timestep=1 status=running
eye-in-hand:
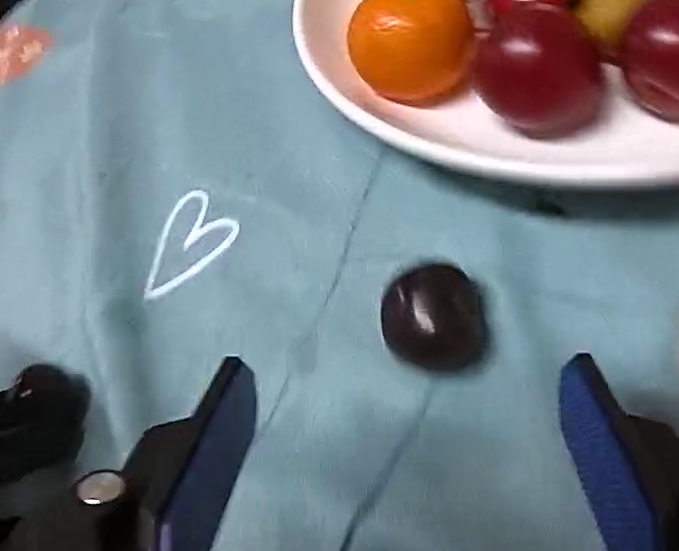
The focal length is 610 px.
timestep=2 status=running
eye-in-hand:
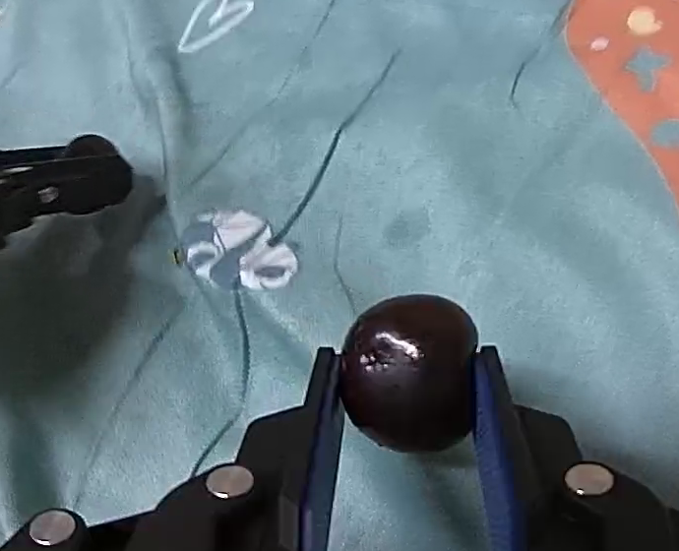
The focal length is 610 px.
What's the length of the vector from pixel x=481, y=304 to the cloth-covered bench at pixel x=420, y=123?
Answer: Looks like 3.0 inches.
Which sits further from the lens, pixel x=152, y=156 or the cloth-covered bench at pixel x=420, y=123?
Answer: It's pixel x=152, y=156.
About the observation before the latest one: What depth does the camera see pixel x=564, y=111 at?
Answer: Maybe 6.5 inches.
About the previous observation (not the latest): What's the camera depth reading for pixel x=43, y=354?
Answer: I'd say 9.6 inches.
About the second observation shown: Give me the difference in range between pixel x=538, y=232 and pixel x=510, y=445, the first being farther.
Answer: Roughly 3.8 inches farther from the camera.
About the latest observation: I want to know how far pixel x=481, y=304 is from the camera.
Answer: Looks like 6.9 inches.
